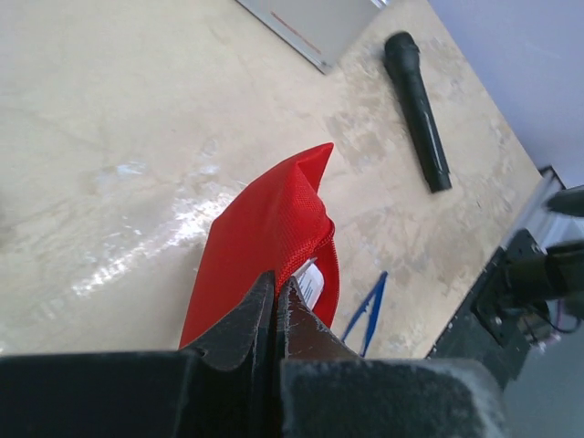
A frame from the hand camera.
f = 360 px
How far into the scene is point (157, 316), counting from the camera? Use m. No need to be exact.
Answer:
0.29
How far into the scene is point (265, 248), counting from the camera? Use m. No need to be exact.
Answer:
0.15
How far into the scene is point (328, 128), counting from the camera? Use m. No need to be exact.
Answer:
0.44
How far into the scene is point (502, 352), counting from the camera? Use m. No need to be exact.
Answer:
0.47
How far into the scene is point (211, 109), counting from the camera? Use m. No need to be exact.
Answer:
0.37
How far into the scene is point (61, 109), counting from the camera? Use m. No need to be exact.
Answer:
0.30
